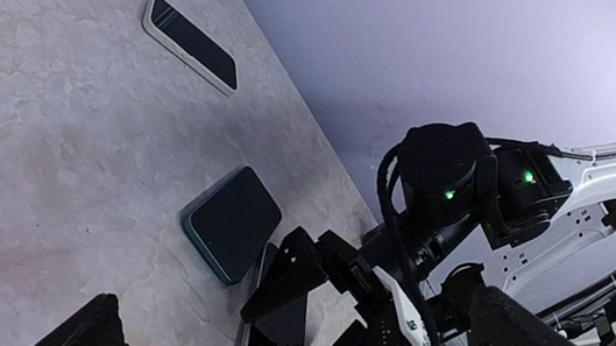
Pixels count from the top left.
1. the phone at (x=164, y=23) less than 600 millimetres from the end effector fingertips
Answer in JSON.
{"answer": true}
